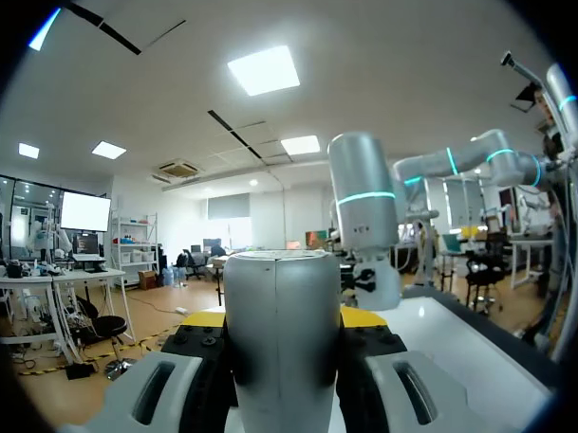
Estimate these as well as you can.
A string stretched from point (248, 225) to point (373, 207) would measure 502 centimeters.
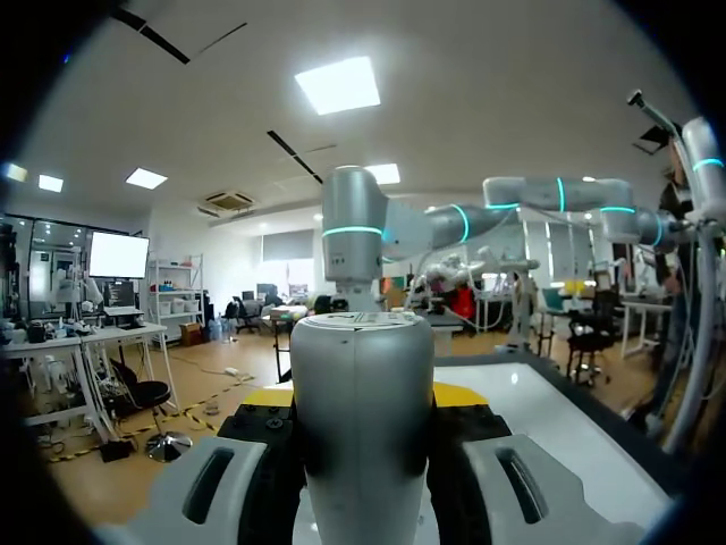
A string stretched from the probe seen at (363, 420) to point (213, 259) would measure 565 centimeters.
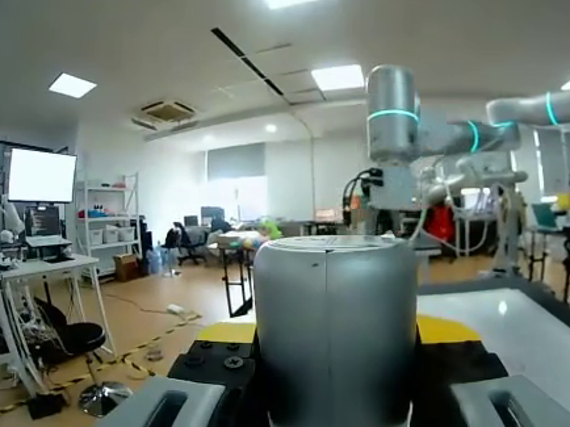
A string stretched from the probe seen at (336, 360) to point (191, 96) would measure 405 centimeters.
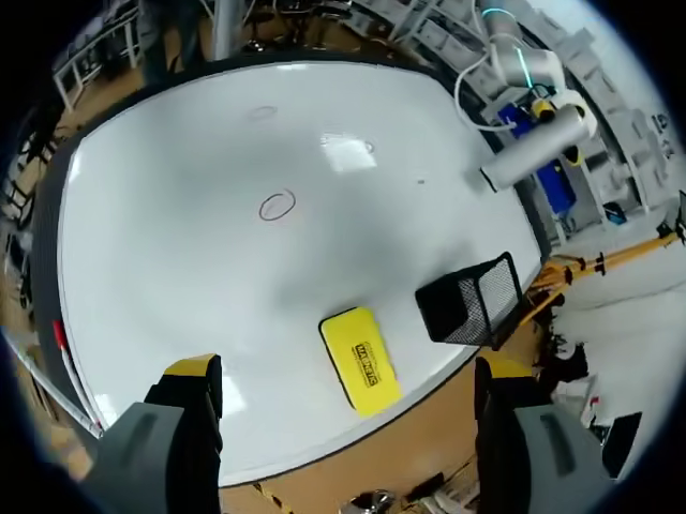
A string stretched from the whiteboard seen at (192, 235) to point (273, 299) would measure 11 centimeters.
